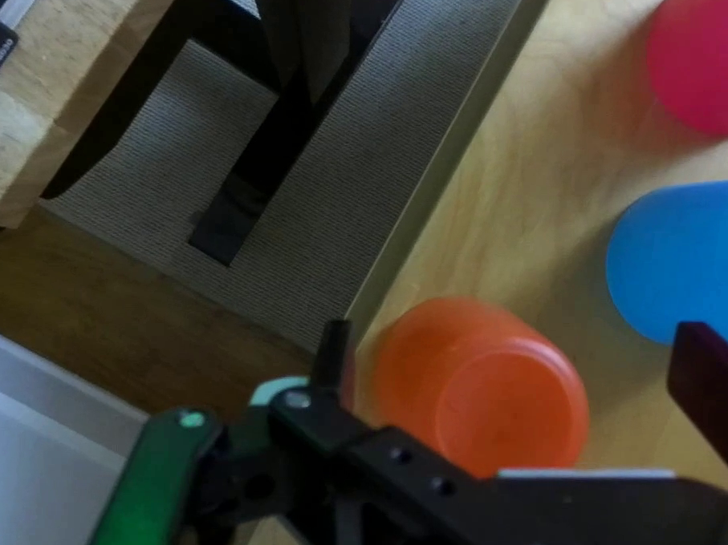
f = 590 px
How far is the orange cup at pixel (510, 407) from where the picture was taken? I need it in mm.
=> 178 mm
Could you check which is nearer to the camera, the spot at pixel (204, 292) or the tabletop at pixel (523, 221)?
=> The tabletop at pixel (523, 221)
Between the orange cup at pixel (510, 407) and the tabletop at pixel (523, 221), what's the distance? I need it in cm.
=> 11.4 cm
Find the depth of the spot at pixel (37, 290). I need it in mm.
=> 1040 mm
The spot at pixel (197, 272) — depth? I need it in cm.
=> 103.2 cm
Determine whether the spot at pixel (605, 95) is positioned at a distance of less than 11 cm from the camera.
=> Nope
